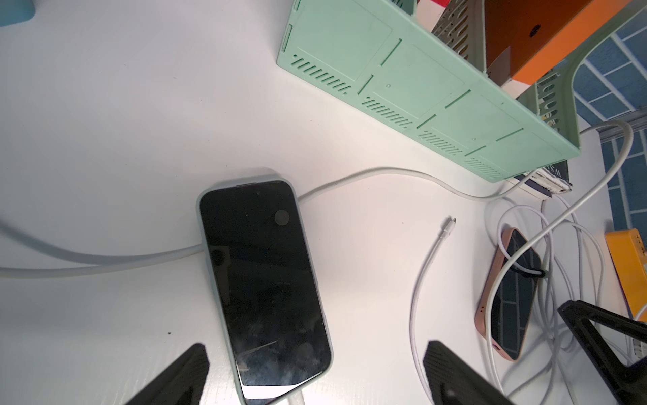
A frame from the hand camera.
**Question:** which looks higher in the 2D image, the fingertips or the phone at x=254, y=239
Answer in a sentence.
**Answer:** In the 2D image, the phone at x=254, y=239 appears higher than the fingertips.

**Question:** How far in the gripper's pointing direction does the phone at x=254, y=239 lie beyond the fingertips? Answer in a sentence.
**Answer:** The axial distance from the jaws to the phone at x=254, y=239 is 3.0 in.

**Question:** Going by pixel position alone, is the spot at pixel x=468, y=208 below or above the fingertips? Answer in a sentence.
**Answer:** The spot at pixel x=468, y=208 appears above the fingertips in the frame.

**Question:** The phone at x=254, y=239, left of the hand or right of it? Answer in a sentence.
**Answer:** The side of the gripper that the phone at x=254, y=239 is on is the left.

